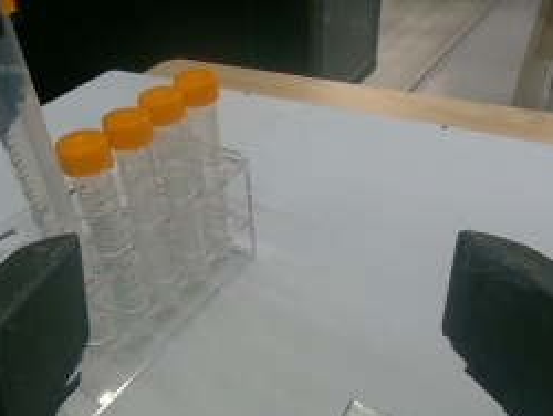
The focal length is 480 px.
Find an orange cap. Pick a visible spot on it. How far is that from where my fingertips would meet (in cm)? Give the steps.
Where the fingertips would meet: at (270, 293), depth ~ 11.2 cm
Orange cap: at (85, 151), depth ~ 18.5 cm
Ahead = object depth - fingertip depth = 18.5 - 11.2 = 7.3 cm
Right of the fingertips ~ -6.5 cm
Down from the fingertips ~ -5.0 cm
Straight-line distance = sqrt(ahead**2 + right**2 + down**2) = sqrt(7.3**2 + (-6.5)**2 + (-5.0)**2) = 11.0 cm
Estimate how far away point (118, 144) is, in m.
0.201
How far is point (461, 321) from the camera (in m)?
0.094
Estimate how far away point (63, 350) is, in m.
0.087
